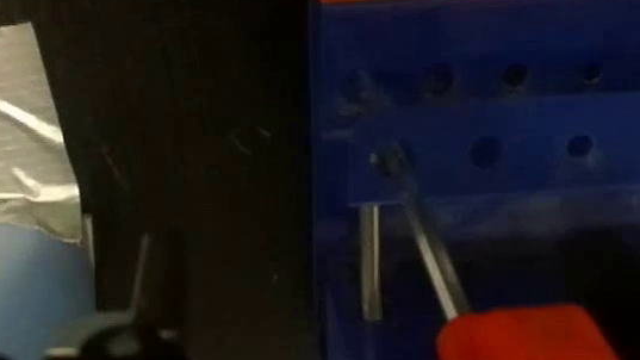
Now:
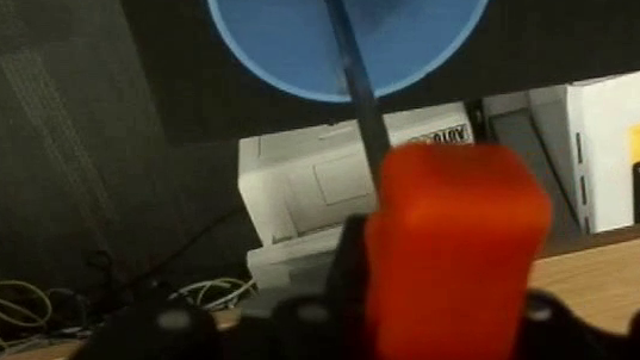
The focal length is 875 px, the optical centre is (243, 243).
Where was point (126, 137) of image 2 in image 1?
out of view
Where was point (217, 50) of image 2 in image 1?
out of view
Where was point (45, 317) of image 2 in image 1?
out of view
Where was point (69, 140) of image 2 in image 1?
out of view
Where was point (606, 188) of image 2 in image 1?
out of view
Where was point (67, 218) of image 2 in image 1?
out of view
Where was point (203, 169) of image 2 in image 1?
out of view
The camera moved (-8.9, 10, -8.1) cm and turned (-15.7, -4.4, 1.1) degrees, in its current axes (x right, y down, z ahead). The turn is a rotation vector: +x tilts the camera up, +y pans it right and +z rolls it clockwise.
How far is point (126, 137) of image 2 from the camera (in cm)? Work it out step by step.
Same point in image 1: out of view, so can't triangulate
Depth by eye ≈ 152.6 cm
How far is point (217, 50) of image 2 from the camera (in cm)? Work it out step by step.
Same point in image 1: out of view, so can't triangulate
Depth by eye ≈ 42.9 cm
